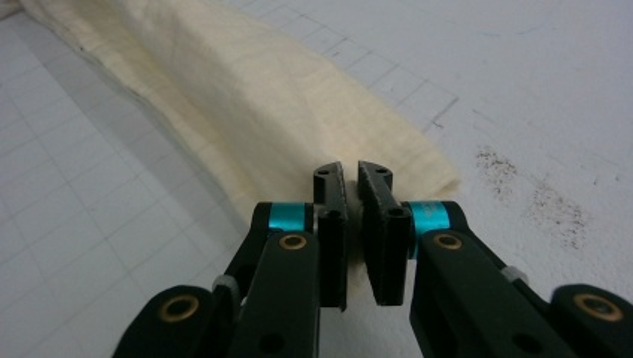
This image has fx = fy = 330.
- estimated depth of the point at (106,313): 113 mm.
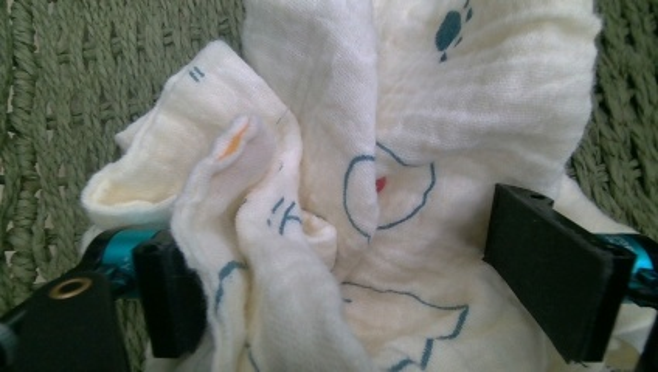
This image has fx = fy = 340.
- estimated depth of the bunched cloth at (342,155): 87 mm.
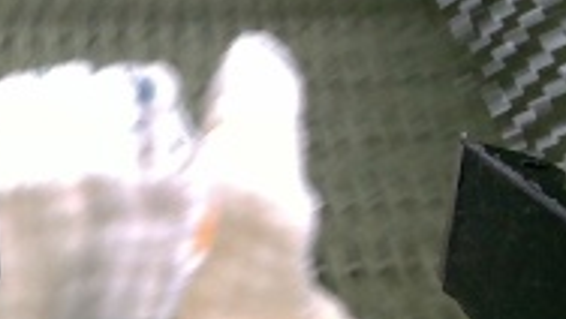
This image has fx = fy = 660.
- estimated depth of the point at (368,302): 206 mm.
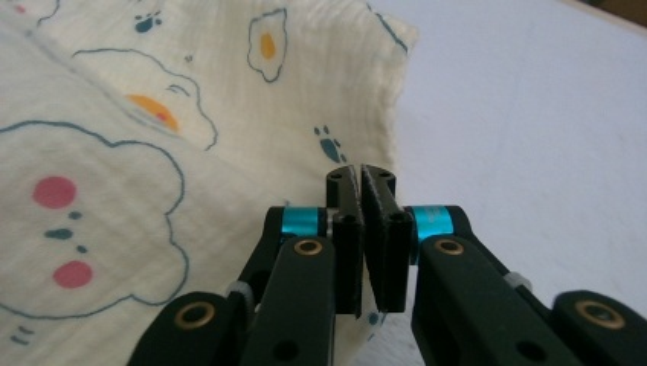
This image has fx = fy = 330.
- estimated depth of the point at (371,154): 135 mm.
